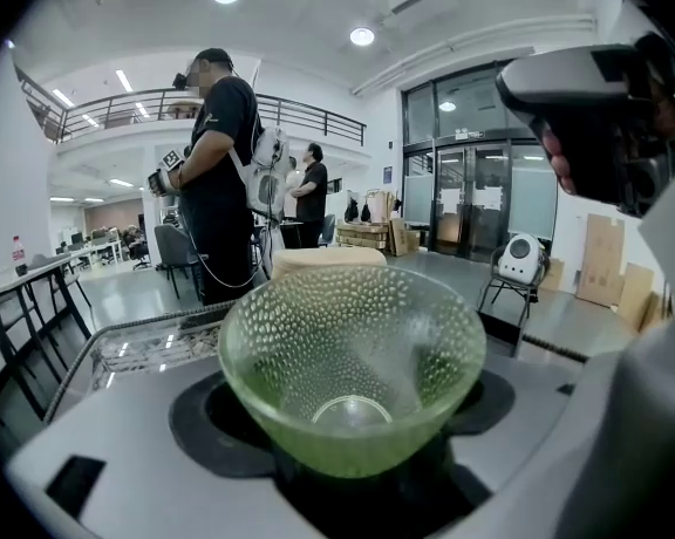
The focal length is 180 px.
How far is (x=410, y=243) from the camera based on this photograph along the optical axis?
13.209ft

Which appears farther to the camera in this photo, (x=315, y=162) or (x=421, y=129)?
(x=421, y=129)

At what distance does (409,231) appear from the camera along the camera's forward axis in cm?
409.0

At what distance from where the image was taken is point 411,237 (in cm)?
400.3

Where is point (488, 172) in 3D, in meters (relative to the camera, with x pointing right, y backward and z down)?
(2.983, -2.560, -1.905)

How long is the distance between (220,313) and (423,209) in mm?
4736

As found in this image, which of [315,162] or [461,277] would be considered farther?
[461,277]

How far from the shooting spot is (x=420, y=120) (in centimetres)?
342.5

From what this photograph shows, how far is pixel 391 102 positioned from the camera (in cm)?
350.9

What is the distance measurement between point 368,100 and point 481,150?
3.695m

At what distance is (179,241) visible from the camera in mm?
1311

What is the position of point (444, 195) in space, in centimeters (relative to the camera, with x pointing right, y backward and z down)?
(243.5, -344.6, -168.7)

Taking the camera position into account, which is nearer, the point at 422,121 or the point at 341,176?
the point at 422,121

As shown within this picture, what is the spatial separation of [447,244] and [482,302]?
9.290 ft

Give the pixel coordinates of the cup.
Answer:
(352, 366)

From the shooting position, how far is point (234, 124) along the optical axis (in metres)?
0.438

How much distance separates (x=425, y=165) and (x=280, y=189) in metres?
4.500

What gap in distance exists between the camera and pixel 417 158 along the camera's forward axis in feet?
12.578
